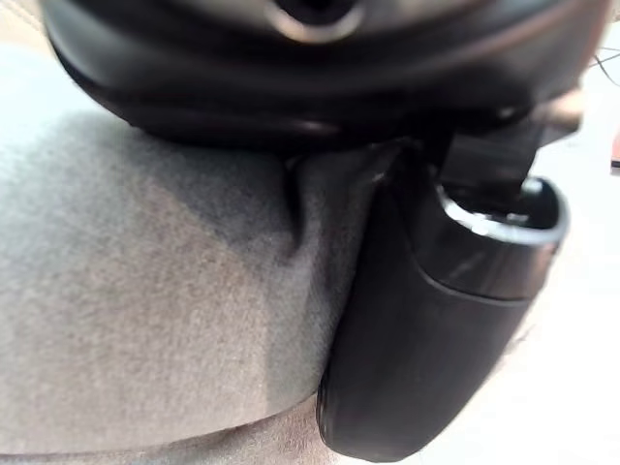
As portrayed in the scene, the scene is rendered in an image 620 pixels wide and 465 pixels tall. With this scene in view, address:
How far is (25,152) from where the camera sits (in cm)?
5.1

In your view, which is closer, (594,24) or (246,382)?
(594,24)

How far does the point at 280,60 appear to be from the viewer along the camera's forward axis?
4.2 centimetres

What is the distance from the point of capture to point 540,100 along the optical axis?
50 mm

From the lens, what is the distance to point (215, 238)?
56 mm

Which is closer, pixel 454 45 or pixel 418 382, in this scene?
pixel 454 45

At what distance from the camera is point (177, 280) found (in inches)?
2.15

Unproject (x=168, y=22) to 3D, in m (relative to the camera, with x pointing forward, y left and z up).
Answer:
(0.038, 0.020, 0.030)

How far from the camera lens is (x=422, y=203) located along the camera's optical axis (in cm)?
5.1

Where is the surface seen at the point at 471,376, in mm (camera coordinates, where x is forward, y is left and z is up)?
(64, -33, -28)

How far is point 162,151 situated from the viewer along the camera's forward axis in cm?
5.7

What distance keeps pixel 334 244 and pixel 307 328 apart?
0.063ft

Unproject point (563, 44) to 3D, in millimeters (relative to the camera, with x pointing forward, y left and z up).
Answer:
(42, -36, 30)

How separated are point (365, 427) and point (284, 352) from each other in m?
0.030

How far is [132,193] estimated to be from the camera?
5.4 centimetres

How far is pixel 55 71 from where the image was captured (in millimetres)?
64

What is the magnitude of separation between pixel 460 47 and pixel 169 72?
4.3 cm

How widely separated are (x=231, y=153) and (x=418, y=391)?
65 millimetres

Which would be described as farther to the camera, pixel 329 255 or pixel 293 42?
pixel 329 255

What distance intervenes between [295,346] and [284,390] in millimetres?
12
